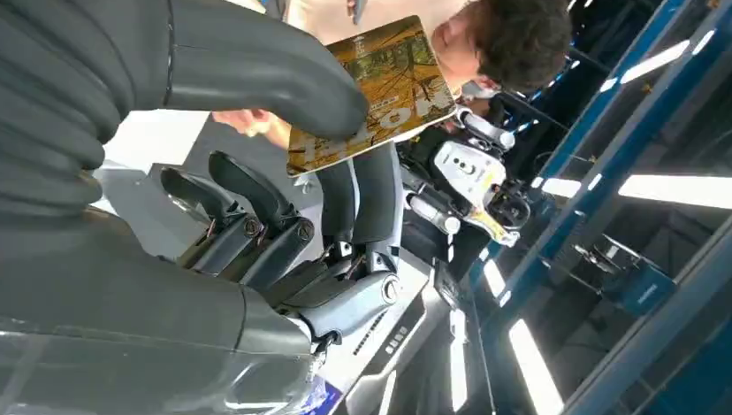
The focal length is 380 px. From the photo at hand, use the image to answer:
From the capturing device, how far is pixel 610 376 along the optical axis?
206.1cm

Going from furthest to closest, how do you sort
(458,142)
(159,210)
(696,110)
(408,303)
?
(408,303), (696,110), (458,142), (159,210)

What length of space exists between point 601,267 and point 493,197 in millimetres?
672

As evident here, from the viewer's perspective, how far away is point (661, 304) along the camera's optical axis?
1984 mm

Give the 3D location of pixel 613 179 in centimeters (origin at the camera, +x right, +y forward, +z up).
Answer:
(240.8, 371.4, 27.6)

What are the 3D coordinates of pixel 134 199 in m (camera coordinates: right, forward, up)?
(-0.918, 1.507, 0.032)

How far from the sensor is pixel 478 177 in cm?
203.4

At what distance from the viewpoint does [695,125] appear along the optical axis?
3280mm

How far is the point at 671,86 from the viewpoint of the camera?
11.616ft

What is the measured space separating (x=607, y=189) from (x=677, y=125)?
800 mm

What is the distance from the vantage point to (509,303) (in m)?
3.86

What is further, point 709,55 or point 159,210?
point 709,55

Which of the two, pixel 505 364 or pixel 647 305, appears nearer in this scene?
pixel 647 305

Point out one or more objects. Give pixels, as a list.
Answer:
- card [376,91]

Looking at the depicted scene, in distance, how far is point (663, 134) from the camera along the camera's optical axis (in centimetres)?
358.9

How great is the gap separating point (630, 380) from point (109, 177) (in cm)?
272.7

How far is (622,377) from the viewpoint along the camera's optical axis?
204.4 centimetres

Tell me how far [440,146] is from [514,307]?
252.0 cm
